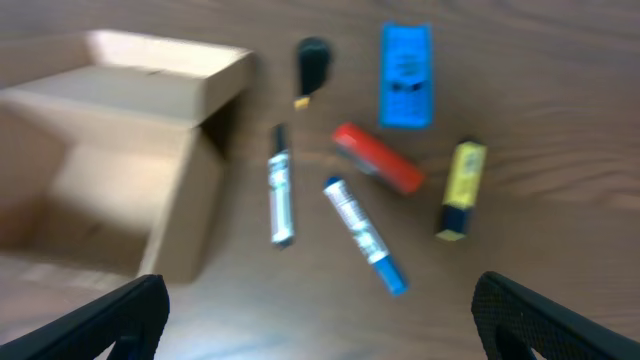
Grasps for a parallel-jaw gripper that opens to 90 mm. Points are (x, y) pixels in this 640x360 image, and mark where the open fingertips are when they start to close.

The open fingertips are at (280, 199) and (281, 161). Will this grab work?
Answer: No

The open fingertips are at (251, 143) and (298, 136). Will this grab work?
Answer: No

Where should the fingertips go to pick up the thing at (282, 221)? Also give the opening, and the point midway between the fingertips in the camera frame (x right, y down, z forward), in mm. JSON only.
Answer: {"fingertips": [[263, 186], [299, 183]], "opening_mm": 41, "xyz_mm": [-40, 7, 363]}

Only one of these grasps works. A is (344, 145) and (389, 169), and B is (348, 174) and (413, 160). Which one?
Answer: B

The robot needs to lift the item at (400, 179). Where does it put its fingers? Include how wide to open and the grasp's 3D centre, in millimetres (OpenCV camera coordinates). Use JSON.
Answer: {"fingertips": [[363, 186], [382, 138]], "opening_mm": 62, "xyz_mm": [63, -19, 365]}

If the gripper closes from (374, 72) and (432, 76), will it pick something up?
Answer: Yes

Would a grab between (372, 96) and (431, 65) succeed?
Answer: Yes

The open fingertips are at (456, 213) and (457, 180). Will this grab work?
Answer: No

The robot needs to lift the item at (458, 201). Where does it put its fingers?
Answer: [[439, 183], [478, 196]]

